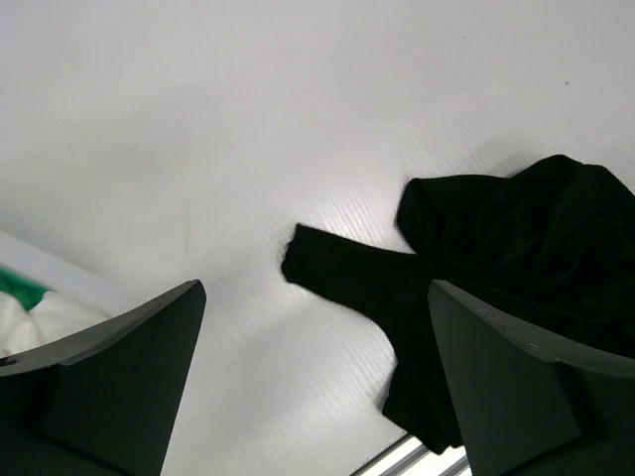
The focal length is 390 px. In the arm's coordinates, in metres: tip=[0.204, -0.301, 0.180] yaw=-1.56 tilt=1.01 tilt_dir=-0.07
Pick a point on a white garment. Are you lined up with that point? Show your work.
White garment: pixel (58, 316)
Going straight down, the gripper lands at: (292, 290)
Gap right in the picture ≈ -0.148 m
Gap up in the picture ≈ -0.017 m
Picture right, in the arm's axes = (cos(yaw), sin(yaw)) = (cos(-1.56), sin(-1.56)) = (0.011, -1.000)
Picture up, in the arm's axes = (-sin(yaw), cos(yaw)) = (1.000, 0.011)
Move = gap right × picture right + gap up × picture up = -0.148 × (0.011, -1.000) + (-0.017) × (1.000, 0.011) = (-0.019, 0.148) m
New position = tip + move = (0.204, -0.301) + (-0.019, 0.148) = (0.185, -0.153) m
Length of the move = √((-0.019)² + 0.148²) = 0.149 m
Lined up (within 0.02 m)? 0.149 ≥ 0.02, so no
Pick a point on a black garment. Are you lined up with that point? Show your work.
Black garment: pixel (537, 242)
Going straight down, the gripper lands at: (292, 290)
Gap right in the picture ≈ 0.177 m
Gap up in the picture ≈ 0.035 m
Picture right, in the arm's axes = (cos(yaw), sin(yaw)) = (cos(-1.56), sin(-1.56)) = (0.011, -1.000)
Picture up, in the arm's axes = (-sin(yaw), cos(yaw)) = (1.000, 0.011)
Move = gap right × picture right + gap up × picture up = 0.177 × (0.011, -1.000) + 0.035 × (1.000, 0.011) = (0.037, -0.177) m
New position = tip + move = (0.204, -0.301) + (0.037, -0.177) = (0.241, -0.478) m
Length of the move = √(0.037² + (-0.177)²) = 0.181 m
Lined up (within 0.02 m)? 0.181 ≥ 0.02, so no
